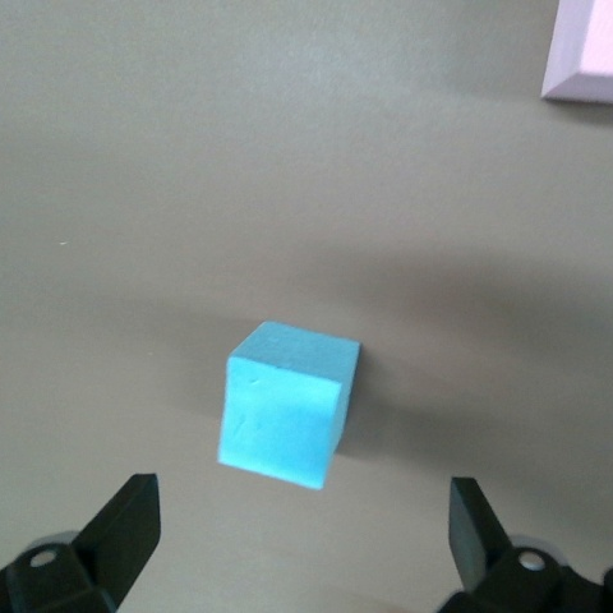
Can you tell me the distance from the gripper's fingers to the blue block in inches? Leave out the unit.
3.3
